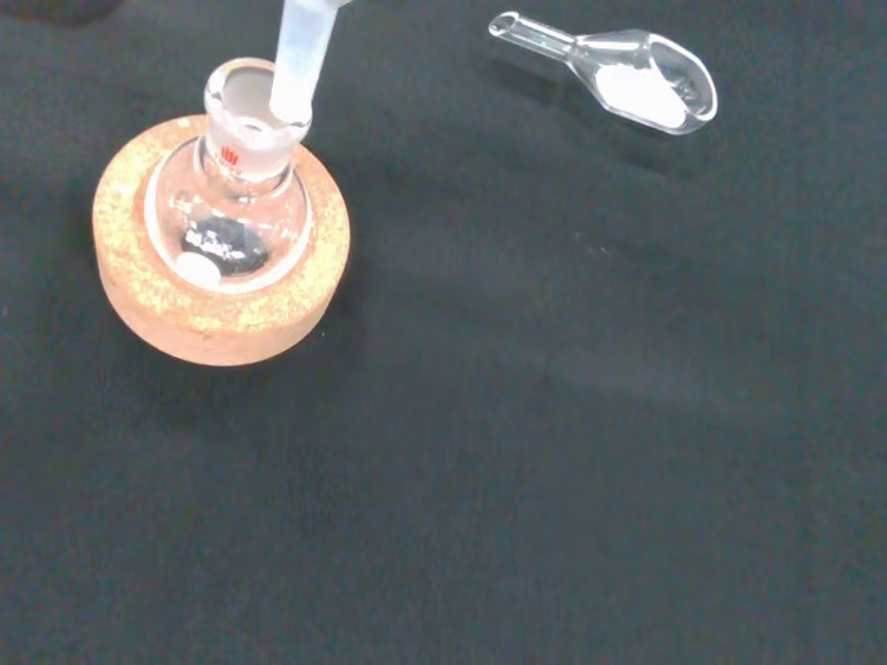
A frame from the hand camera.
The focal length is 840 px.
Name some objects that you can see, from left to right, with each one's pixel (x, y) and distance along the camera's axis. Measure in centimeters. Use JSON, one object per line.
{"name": "round glass flask", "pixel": [227, 209], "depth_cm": 25.2}
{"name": "white powder", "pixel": [642, 93], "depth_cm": 38.2}
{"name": "glass weighing funnel", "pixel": [647, 79], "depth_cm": 38.0}

